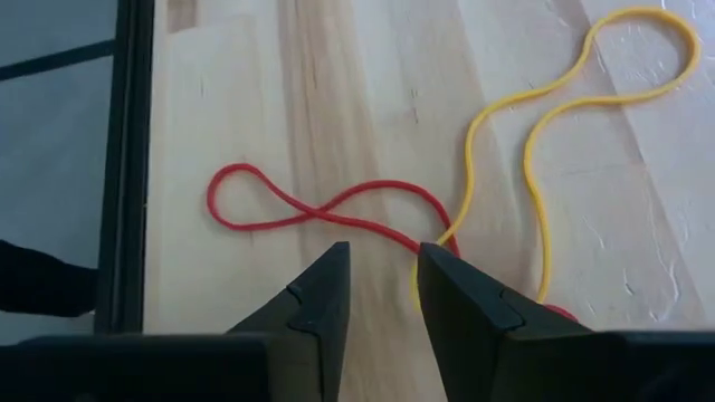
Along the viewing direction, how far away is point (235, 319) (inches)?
5
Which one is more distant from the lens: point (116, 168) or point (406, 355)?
point (116, 168)
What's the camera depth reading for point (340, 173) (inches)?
5
